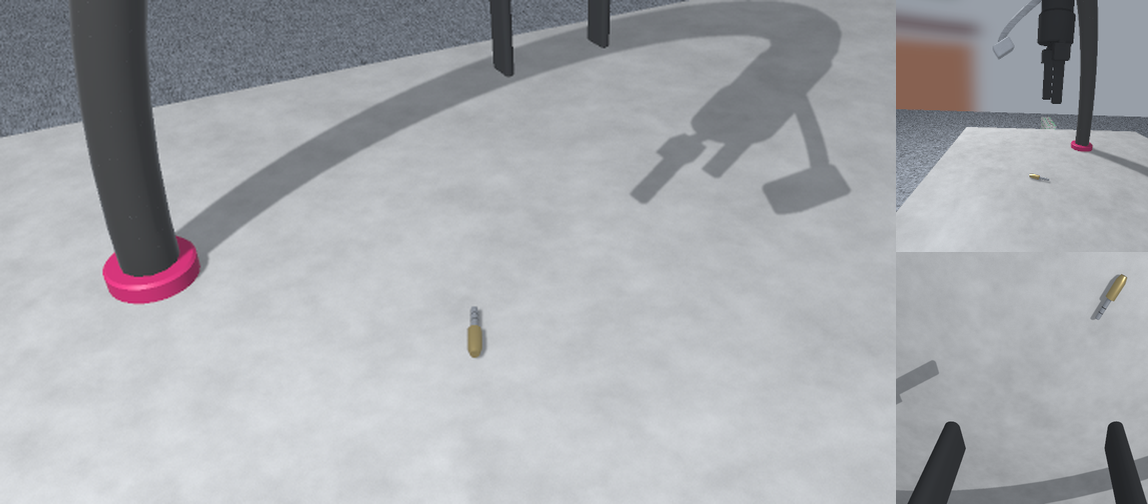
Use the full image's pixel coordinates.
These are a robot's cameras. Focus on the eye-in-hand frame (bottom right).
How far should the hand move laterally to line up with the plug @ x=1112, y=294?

It's 0.08m right.

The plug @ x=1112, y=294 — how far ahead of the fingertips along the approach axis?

That'd be 0.23m.

